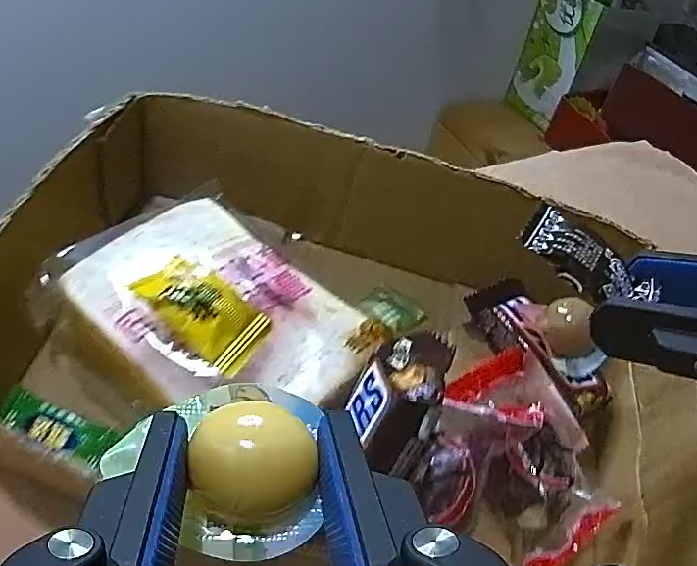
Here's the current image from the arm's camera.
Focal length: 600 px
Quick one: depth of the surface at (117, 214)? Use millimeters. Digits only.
265
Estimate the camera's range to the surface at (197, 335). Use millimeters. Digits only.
179
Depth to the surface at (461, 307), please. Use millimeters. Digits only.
283
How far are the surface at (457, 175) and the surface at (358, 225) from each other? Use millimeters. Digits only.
54
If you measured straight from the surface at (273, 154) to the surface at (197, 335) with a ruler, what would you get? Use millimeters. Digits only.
115
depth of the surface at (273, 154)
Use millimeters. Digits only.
265
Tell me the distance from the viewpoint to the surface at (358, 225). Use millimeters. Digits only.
283
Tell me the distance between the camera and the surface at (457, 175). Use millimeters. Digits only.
258
